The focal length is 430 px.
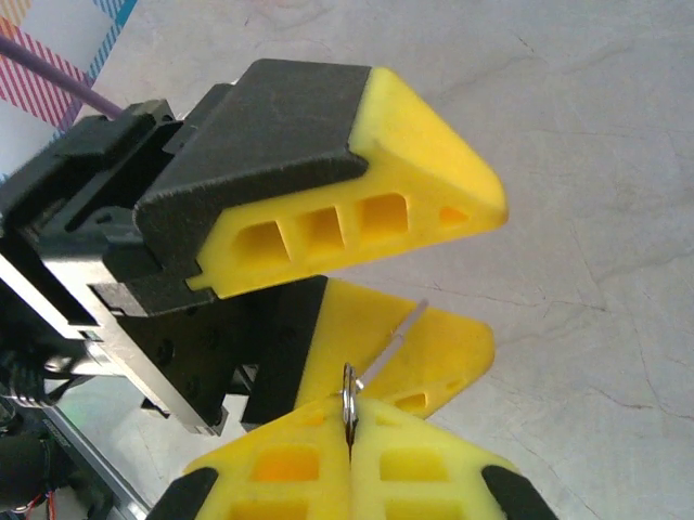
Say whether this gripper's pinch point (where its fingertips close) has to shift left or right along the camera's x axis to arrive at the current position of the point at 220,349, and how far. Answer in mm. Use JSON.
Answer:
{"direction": "left", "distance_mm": 36}

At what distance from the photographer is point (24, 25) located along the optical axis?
52.5cm

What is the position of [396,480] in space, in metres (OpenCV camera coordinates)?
(0.009, 0.037, 0.071)

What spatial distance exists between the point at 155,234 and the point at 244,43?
0.442 m

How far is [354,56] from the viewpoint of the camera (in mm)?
375

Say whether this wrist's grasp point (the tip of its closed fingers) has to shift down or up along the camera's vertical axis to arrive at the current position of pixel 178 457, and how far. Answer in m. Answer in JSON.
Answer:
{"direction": "down", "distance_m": 0.124}

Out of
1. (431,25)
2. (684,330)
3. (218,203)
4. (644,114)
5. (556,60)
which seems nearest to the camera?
(218,203)

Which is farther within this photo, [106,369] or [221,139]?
[106,369]

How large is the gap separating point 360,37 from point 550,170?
0.690ft

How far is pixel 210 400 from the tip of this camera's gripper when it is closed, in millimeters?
43

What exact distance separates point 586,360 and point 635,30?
218 millimetres

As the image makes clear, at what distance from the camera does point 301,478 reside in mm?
72

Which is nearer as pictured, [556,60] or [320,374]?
[320,374]

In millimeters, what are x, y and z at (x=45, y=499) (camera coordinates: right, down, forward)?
(-265, 213, 377)

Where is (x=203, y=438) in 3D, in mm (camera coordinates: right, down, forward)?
(-110, 141, 337)

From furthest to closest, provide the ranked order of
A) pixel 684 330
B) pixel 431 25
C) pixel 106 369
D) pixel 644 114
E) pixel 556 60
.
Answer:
1. pixel 431 25
2. pixel 556 60
3. pixel 644 114
4. pixel 684 330
5. pixel 106 369

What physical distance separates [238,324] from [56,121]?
0.622 m

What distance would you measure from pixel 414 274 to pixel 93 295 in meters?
0.242

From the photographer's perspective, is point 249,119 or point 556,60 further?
point 556,60

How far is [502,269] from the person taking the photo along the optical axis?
27.5cm

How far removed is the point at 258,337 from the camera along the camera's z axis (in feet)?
0.461

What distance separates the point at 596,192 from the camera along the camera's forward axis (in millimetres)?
263

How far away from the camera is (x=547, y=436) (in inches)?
9.45

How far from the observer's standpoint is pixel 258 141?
0.247ft

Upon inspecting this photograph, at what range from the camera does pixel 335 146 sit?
7.0 cm

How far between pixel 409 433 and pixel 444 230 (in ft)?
0.122

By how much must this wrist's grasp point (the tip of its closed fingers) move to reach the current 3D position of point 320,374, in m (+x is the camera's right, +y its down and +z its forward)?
(-0.008, -0.002, 0.034)
